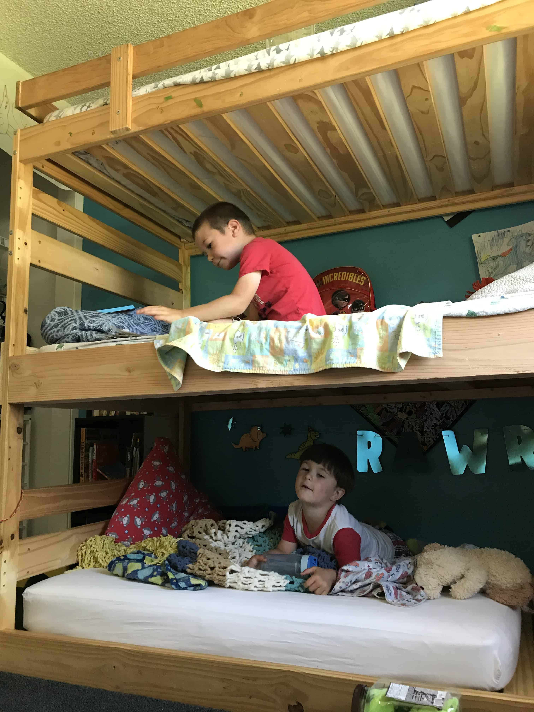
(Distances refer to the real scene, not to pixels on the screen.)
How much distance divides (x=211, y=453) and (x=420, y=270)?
1095mm

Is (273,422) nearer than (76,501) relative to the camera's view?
No

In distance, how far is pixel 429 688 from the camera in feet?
3.08

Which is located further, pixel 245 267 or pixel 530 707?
pixel 245 267

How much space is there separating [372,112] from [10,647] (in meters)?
1.63

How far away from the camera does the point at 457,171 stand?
178 cm

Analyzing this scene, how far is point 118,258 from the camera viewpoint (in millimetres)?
2615

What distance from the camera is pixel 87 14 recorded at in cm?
203

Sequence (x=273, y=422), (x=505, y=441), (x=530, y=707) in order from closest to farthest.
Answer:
(x=530, y=707) → (x=505, y=441) → (x=273, y=422)

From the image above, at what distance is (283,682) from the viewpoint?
3.47 ft

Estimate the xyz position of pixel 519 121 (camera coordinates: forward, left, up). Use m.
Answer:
(1.49, -0.68, 0.63)

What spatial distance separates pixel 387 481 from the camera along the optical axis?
1.99 meters

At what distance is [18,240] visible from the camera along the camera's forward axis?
1.54 meters

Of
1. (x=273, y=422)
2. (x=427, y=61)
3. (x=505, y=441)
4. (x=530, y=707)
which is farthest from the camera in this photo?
(x=273, y=422)

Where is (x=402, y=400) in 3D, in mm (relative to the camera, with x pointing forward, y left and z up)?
(1859, -454, -148)

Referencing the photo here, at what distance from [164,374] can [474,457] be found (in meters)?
1.03

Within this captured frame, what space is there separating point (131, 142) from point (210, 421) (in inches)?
44.9

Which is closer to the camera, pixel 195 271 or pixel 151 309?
pixel 151 309

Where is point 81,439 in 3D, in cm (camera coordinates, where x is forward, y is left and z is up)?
(245, 82, -37)

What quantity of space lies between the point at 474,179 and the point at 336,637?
1483mm

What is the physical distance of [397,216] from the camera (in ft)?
6.72

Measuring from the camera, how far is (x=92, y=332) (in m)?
1.50

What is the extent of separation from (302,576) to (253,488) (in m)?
0.80
